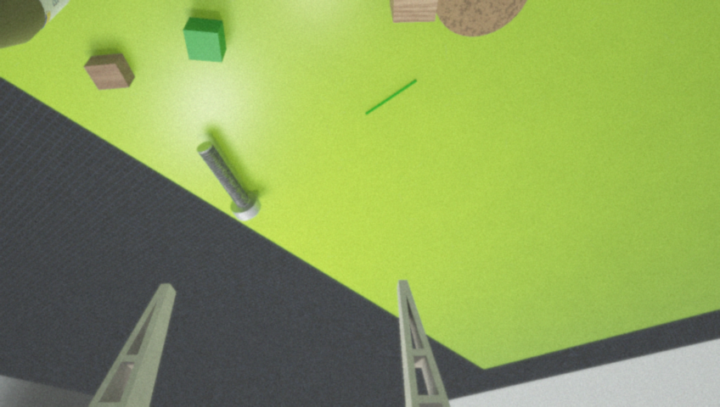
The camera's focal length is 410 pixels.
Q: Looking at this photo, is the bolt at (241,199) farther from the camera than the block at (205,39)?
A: yes
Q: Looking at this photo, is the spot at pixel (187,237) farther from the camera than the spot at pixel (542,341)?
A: yes
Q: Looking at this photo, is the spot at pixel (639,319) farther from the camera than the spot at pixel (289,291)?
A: no
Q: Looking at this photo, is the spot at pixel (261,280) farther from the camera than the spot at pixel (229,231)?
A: yes
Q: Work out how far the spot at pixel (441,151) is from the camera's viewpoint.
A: 20.4 inches
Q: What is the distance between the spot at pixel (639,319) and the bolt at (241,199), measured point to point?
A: 36.1 inches
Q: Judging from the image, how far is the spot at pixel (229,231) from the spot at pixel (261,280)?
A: 19.6 inches
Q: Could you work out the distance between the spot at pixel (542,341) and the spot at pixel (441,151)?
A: 28.3 inches
